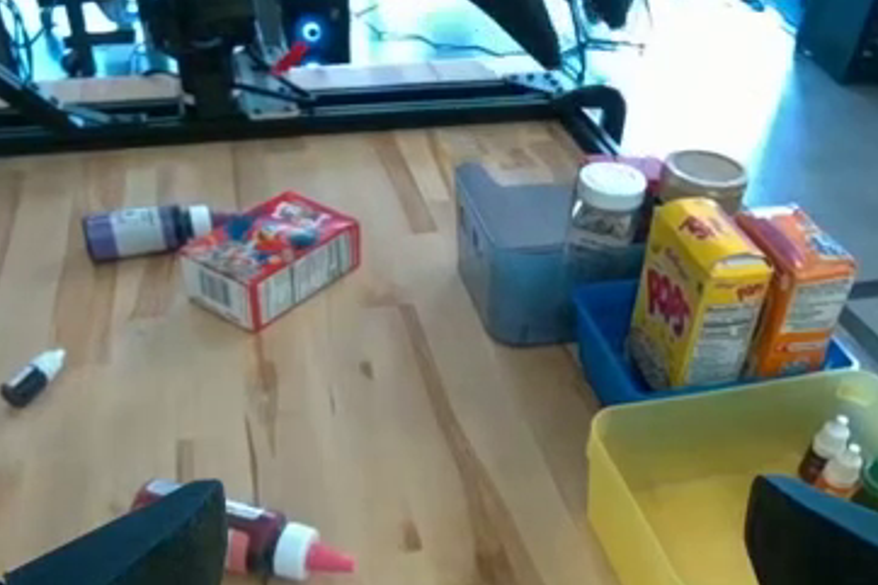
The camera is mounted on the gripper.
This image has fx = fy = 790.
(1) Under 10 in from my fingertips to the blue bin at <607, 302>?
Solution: no
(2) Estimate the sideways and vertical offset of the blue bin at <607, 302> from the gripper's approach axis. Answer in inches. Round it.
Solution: right by 4 in, down by 3 in
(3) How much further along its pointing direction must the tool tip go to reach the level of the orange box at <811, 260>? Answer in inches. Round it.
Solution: roughly 13 in
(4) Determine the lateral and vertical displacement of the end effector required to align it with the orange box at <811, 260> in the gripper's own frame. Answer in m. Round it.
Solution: right by 0.20 m, down by 0.03 m
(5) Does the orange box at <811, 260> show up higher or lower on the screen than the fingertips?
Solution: higher
